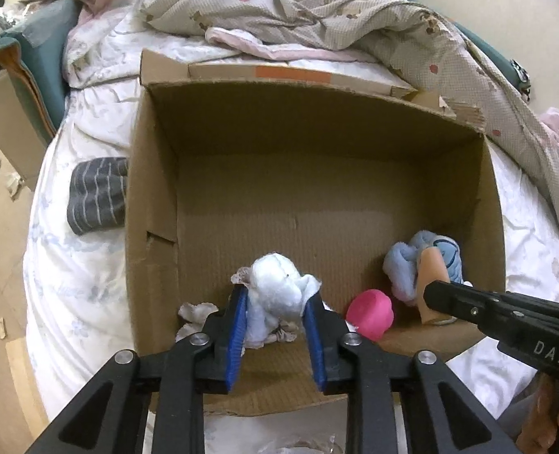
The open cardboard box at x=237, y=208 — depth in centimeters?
22 centimeters
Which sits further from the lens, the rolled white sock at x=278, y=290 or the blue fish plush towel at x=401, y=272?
the blue fish plush towel
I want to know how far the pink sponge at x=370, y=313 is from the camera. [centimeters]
19 centimeters
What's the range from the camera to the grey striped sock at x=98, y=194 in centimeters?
22 centimeters
